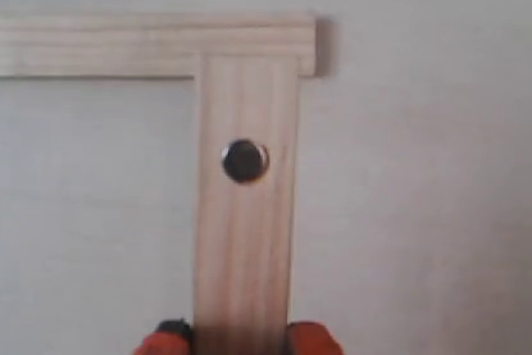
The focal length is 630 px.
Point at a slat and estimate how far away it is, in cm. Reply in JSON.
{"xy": [153, 44], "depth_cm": 17.8}
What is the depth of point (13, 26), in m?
0.180
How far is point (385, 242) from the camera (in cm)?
18.5
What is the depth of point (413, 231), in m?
0.185
